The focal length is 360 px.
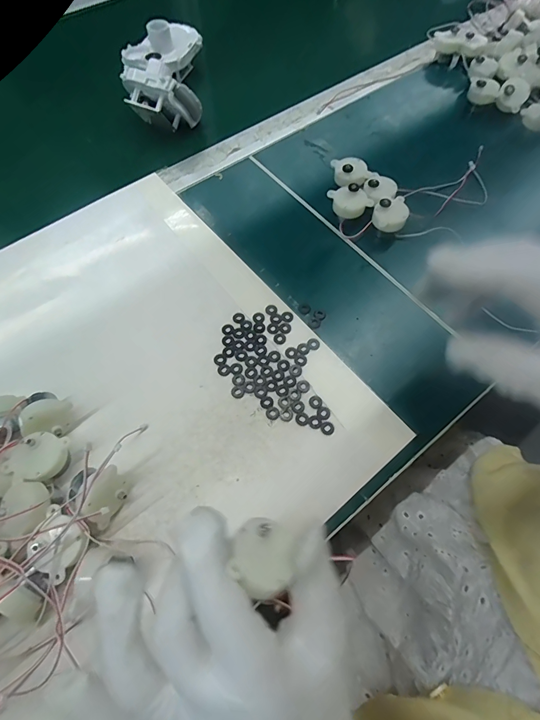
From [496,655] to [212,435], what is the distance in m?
0.220

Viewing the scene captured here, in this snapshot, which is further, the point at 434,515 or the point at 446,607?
the point at 434,515

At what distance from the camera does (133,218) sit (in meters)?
0.374

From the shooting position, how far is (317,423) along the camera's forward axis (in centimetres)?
28.2

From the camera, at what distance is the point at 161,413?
0.944 feet

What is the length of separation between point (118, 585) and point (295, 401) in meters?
0.169

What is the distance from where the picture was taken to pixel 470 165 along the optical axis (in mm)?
397

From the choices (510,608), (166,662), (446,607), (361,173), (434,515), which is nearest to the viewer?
(166,662)

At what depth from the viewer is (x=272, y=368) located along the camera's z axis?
302 millimetres

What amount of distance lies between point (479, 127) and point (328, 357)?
1.194 feet

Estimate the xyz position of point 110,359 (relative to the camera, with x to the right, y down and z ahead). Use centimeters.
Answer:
(-13.7, 0.0, 30.9)

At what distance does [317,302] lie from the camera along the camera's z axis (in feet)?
1.083

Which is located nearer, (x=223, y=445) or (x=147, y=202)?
(x=223, y=445)

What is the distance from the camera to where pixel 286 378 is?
297mm

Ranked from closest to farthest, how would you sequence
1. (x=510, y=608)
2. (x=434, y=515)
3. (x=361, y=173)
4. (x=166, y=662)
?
1. (x=166, y=662)
2. (x=510, y=608)
3. (x=434, y=515)
4. (x=361, y=173)

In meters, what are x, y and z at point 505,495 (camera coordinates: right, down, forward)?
(0.206, 0.119, 0.315)

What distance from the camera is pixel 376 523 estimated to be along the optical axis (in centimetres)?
36.9

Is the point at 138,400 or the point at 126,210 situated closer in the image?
the point at 138,400

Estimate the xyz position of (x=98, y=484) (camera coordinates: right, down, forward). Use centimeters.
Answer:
(-11.2, 8.2, 23.6)

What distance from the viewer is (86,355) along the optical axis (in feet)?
1.016

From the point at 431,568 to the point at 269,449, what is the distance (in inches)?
6.48

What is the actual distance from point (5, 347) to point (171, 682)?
0.935ft

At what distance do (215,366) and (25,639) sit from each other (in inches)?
8.52
